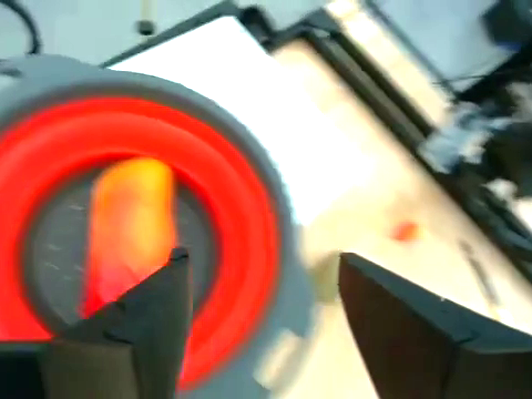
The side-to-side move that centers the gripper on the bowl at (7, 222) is 5.7 inches left.
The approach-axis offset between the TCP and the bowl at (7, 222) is 3.9 inches.
